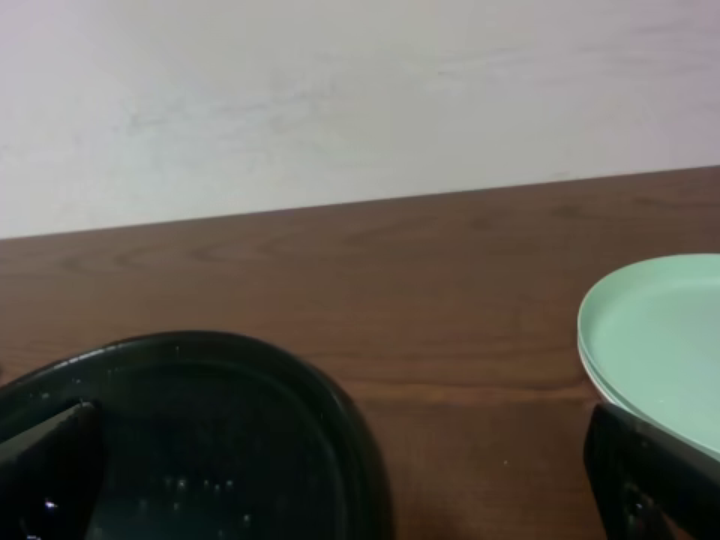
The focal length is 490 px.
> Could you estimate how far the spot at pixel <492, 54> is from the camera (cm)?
52
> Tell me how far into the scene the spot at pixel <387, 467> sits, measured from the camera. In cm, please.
29
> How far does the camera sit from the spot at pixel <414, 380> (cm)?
34
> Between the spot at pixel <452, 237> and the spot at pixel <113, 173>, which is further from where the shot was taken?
spot at pixel <113, 173>
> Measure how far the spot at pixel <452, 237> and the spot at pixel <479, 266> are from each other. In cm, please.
6
